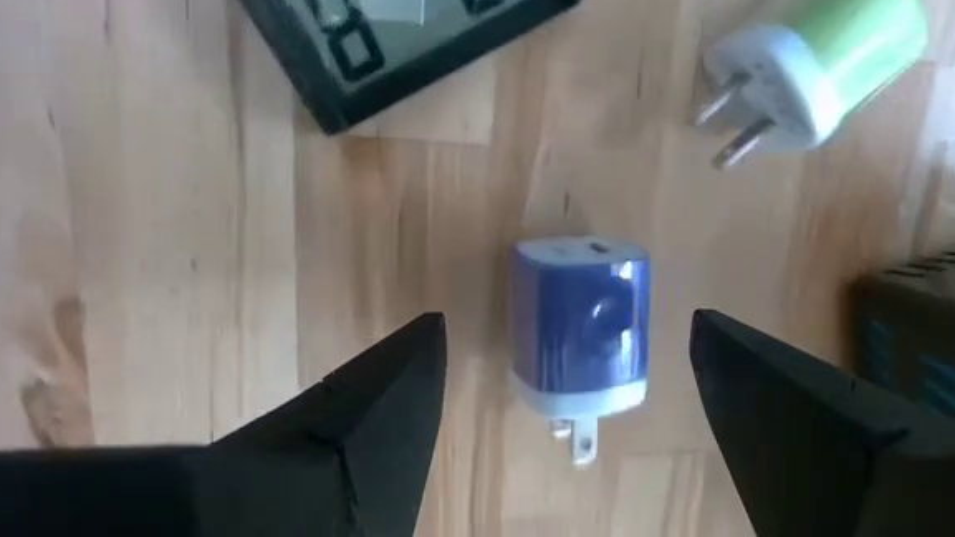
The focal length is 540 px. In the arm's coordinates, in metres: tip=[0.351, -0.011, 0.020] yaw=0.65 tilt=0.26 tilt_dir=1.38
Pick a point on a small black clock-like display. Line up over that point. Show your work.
Small black clock-like display: at (379, 12)
Where the gripper would land: (579, 328)
Error right in the image ≈ -0.038 m
Error up in the image ≈ 0.063 m
Image right, in the arm's axes = (cos(yaw), sin(yaw)) = (cos(0.65), sin(0.65)) = (0.796, 0.605)
Image up, in the arm's axes = (-sin(yaw), cos(yaw)) = (-0.605, 0.796)
Move = error right × image right + error up × image up = -0.038 × (0.796, 0.605) + 0.063 × (-0.605, 0.796) = (-0.068, 0.027) m
Target = tip + move = (0.351, -0.011) + (-0.068, 0.027) = (0.283, 0.016) m
Length of the move = √((-0.068)² + 0.027²) = 0.073 m
Lined up to begin with (within 0.02 m)? 0.073 ≥ 0.02, so no
